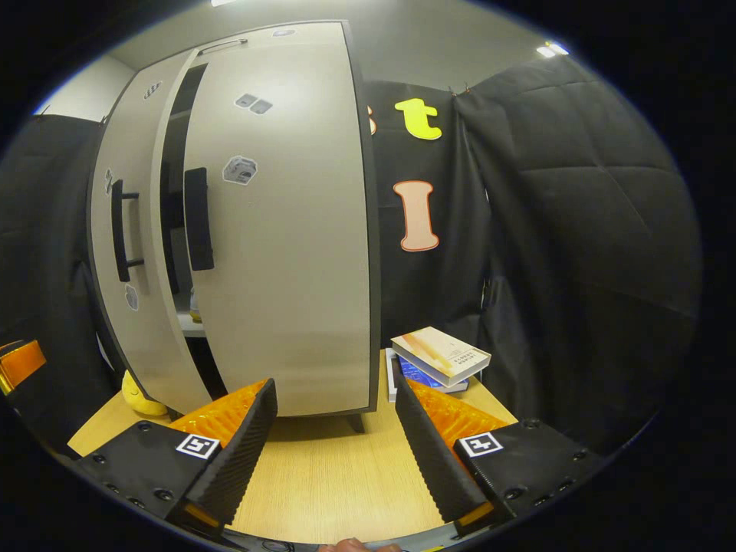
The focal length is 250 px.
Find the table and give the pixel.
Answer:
(318, 468)

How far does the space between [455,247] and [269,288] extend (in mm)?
866

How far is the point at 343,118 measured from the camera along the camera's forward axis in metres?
0.273

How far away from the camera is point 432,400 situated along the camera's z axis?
4.37 inches

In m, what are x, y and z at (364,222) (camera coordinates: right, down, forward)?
(-0.003, -0.081, 0.320)

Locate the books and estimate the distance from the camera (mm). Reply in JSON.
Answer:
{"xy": [441, 356], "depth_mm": 627}

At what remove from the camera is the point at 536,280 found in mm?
724

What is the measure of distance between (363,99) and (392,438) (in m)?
0.718

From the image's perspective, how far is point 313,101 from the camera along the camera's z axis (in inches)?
9.80

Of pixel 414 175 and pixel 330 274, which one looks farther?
pixel 414 175

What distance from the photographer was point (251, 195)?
0.825ft

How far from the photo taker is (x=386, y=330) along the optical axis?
0.933 meters

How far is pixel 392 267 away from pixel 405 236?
0.142 m

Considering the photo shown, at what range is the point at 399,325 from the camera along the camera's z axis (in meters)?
0.950

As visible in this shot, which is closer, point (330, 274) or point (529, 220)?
point (330, 274)

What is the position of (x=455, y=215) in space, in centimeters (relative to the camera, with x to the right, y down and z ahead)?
(37.5, -28.5, 95.5)

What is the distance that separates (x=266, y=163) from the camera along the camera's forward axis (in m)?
0.250

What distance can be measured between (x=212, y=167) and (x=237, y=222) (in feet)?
0.292
